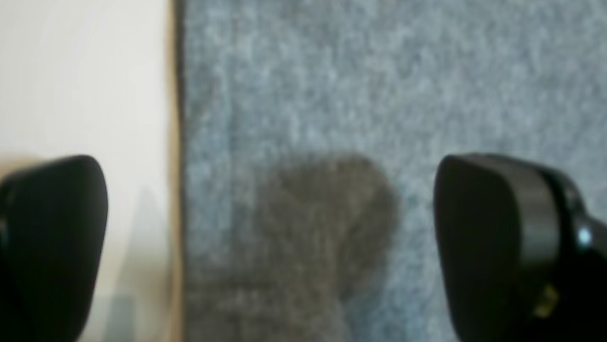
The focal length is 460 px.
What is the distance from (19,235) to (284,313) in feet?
0.26

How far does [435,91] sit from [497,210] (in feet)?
0.23

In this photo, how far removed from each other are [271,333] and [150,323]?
1.39 inches

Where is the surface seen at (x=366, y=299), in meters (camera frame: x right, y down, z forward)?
(0.018, 0.037, 0.132)

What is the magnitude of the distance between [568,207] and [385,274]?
0.231 feet

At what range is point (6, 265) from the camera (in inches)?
2.52

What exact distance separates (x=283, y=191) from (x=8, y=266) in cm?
7.8

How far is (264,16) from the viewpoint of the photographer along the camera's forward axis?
13.5cm

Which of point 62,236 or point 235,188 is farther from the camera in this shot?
point 235,188

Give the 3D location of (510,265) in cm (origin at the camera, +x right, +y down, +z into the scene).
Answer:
(3.1, 1.4, 6.9)

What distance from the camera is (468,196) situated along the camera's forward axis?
0.08 metres

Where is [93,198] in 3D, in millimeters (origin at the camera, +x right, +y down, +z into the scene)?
(-44, 6, 94)

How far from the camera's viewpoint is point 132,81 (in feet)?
0.44

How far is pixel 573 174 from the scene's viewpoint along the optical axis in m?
0.14

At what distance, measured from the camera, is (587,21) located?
0.454 feet

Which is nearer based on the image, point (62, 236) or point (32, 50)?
point (62, 236)

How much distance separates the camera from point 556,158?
0.14 meters

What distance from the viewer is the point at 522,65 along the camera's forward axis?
13.7cm

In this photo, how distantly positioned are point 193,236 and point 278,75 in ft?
0.17

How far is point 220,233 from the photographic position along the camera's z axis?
13.1 cm

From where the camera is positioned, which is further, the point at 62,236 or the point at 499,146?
the point at 499,146
